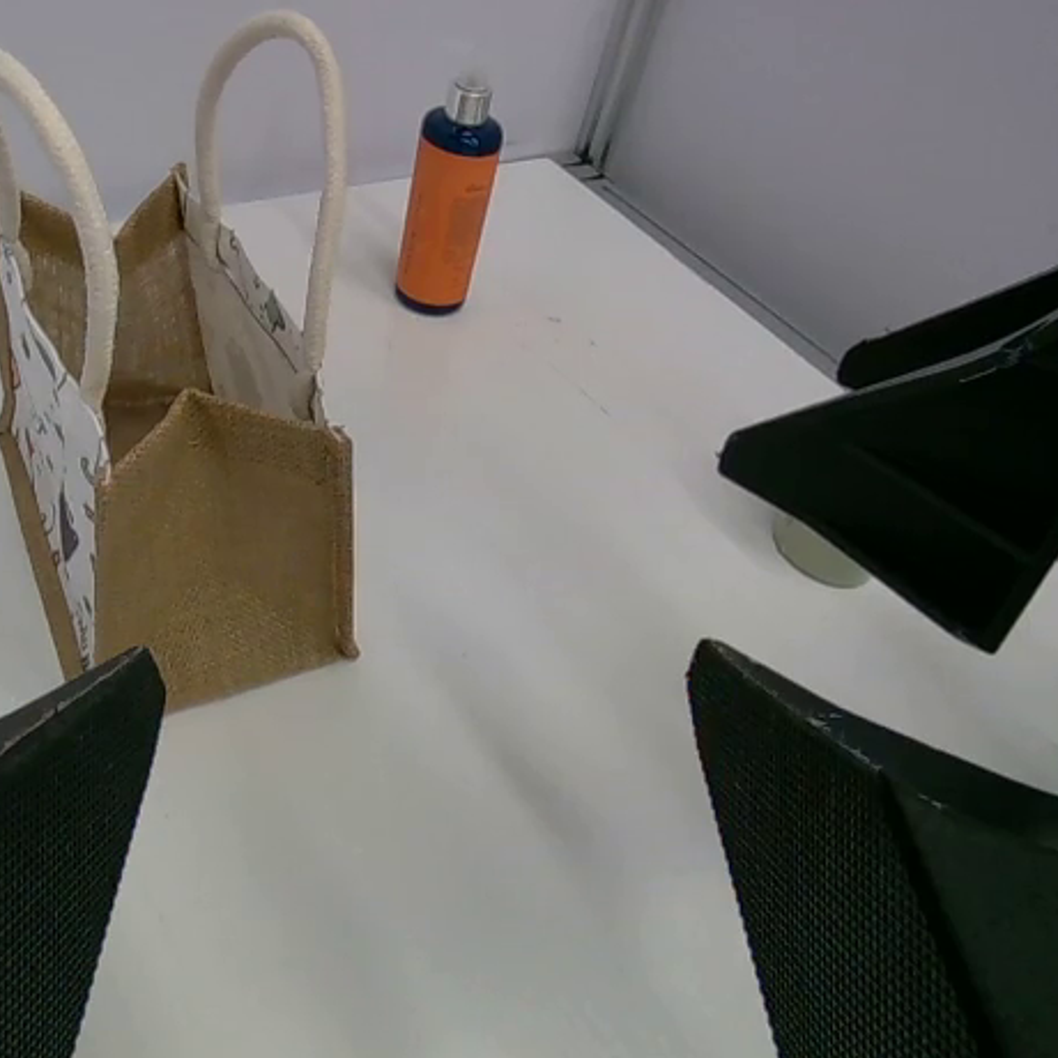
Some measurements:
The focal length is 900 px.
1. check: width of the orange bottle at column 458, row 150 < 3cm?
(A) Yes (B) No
B
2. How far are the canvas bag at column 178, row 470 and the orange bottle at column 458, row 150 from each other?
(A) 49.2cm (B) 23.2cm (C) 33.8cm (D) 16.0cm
C
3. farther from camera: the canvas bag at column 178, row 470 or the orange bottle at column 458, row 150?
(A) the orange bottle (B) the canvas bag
A
